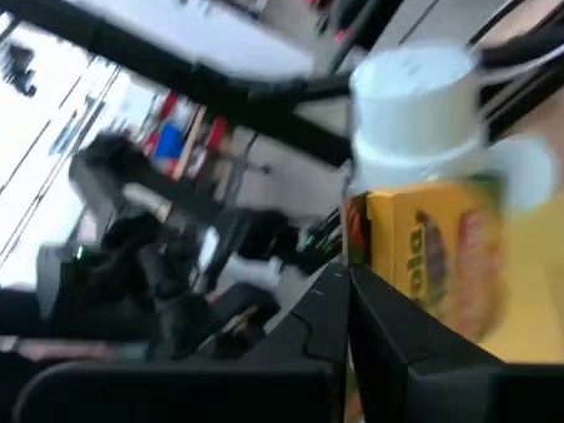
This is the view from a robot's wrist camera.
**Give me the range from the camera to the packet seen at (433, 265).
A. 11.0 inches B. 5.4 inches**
B.

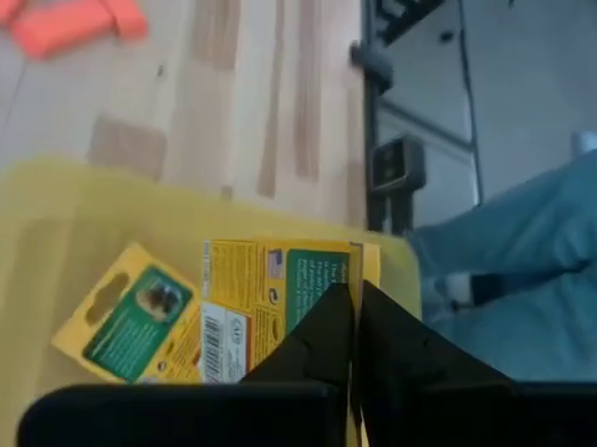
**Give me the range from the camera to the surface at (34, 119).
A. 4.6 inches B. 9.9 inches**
B.

